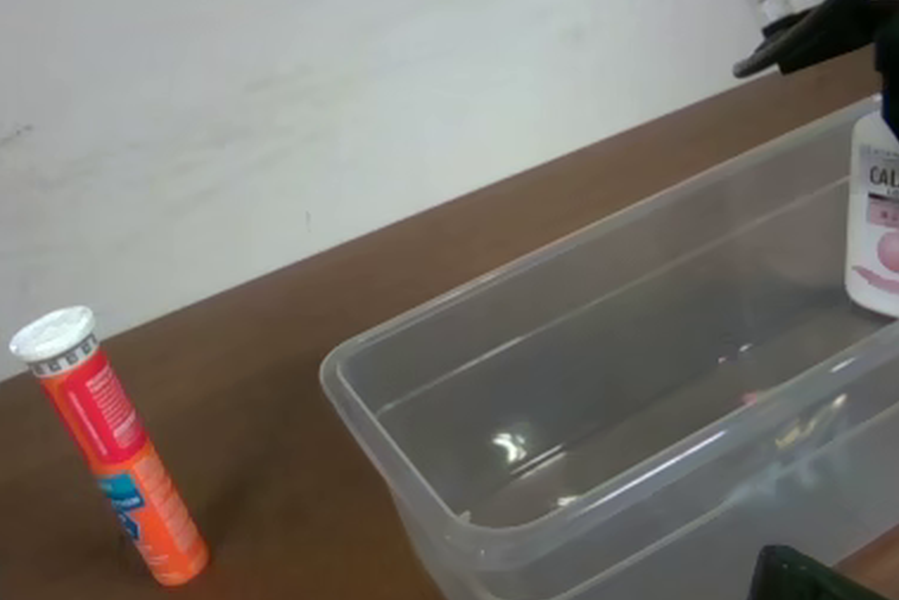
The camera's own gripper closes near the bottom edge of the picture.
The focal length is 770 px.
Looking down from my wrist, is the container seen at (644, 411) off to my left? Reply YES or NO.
NO
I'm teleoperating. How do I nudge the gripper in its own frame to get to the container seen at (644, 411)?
right by 12.7 cm / down by 13.0 cm / forward by 24.2 cm
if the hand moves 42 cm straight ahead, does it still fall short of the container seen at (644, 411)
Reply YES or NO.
NO
